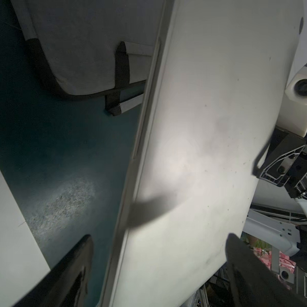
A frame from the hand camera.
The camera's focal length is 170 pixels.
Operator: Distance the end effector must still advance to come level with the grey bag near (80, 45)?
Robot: Depth-wise, along the approach, the grey bag near (80, 45) lies in front of the fingers by 220 millimeters.
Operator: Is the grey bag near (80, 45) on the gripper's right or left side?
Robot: From the hand's current position, the grey bag near (80, 45) is to the left.
